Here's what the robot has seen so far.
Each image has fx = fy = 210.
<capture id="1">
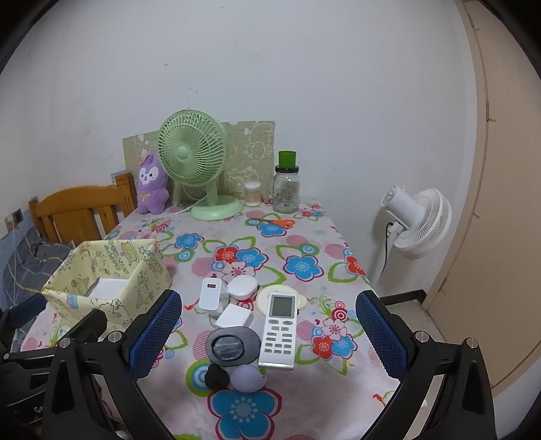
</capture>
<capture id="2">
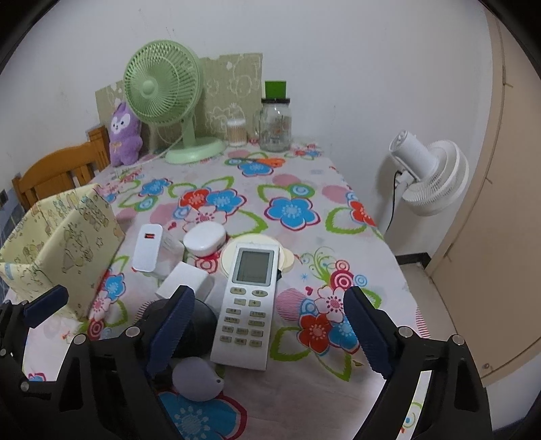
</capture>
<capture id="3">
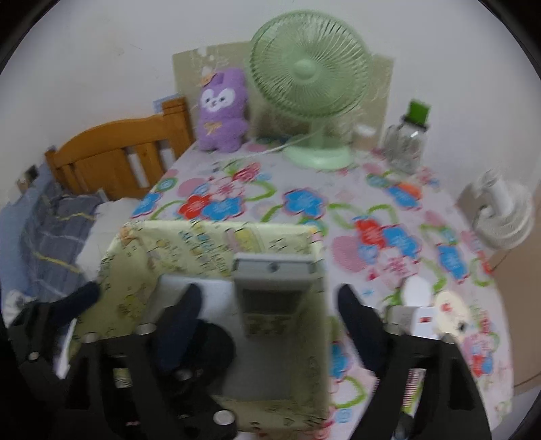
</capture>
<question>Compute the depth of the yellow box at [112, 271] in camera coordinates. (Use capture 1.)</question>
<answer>about 33.2 cm</answer>
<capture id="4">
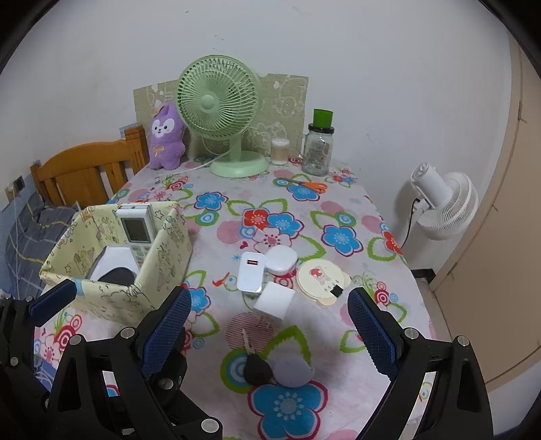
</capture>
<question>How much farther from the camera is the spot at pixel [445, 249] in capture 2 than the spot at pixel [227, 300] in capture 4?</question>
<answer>62.9 cm</answer>
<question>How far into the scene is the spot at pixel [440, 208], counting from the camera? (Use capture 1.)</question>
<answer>about 51.9 cm</answer>
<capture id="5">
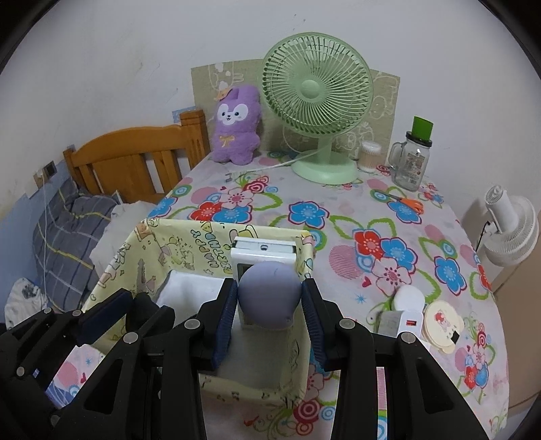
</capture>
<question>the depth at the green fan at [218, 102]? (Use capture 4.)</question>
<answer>about 37.4 cm</answer>
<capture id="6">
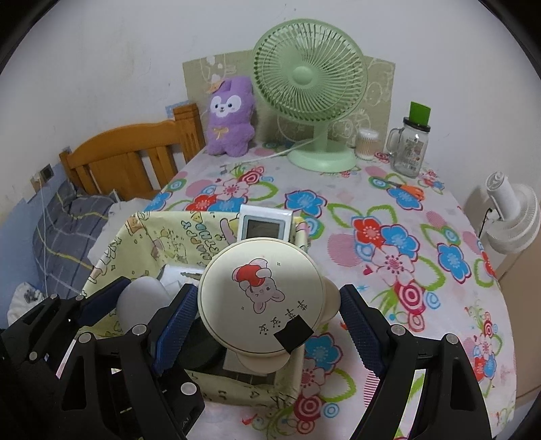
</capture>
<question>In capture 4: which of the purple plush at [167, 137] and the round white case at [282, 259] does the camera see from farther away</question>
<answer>the purple plush</answer>
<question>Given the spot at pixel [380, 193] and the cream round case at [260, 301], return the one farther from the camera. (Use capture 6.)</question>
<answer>the spot at pixel [380, 193]</answer>
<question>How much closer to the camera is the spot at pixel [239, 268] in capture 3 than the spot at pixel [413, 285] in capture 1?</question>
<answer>96.3 cm</answer>
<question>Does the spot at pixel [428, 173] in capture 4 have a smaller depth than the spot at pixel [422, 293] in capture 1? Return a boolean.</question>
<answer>true</answer>
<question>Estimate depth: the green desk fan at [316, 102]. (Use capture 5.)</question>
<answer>about 30.6 cm</answer>
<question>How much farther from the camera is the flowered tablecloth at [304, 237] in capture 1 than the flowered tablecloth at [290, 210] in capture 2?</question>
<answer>20.5 cm</answer>
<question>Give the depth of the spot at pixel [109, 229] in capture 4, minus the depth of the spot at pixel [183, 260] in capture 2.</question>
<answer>5.0 cm</answer>
